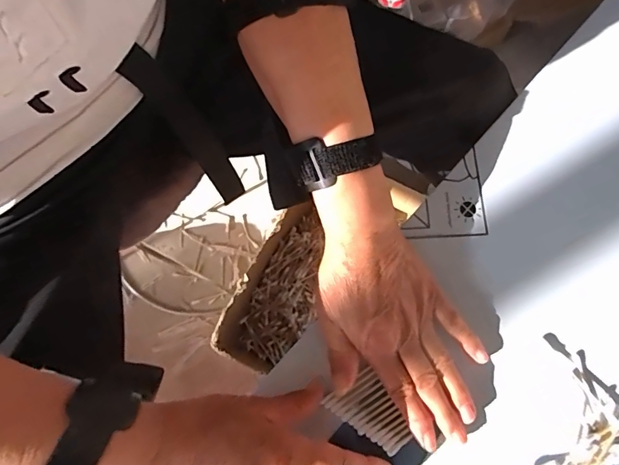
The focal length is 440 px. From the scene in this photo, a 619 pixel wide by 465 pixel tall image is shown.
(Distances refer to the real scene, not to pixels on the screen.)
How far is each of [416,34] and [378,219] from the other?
0.209 m

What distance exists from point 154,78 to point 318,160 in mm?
126

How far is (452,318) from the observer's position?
1.091ft

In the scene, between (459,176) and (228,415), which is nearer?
(228,415)

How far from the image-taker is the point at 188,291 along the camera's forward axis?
0.841 m

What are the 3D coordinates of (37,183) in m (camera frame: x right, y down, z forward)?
(-0.169, -0.033, 0.299)

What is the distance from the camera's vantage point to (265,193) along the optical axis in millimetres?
858

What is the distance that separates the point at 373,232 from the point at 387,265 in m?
0.029

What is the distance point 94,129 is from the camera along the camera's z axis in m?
0.297

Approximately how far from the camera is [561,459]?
0.315 metres

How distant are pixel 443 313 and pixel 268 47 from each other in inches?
9.01

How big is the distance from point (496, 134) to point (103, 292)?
36.4 centimetres

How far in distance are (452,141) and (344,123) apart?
18.5 cm

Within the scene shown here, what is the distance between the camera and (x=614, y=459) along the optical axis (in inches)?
12.09

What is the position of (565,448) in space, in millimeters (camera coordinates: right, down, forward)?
(188, 158, 315)

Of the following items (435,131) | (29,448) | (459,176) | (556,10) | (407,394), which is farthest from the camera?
(556,10)

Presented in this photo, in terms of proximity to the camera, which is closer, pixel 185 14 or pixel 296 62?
pixel 296 62

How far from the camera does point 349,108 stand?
0.292 m

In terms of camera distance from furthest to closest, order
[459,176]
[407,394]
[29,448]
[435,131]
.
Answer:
1. [435,131]
2. [459,176]
3. [407,394]
4. [29,448]

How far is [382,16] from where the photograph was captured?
1.349 feet

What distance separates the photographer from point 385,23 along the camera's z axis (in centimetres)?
41.2

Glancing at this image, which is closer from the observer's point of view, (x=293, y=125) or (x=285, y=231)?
(x=293, y=125)

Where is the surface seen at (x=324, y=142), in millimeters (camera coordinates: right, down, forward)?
(11, -61, 292)
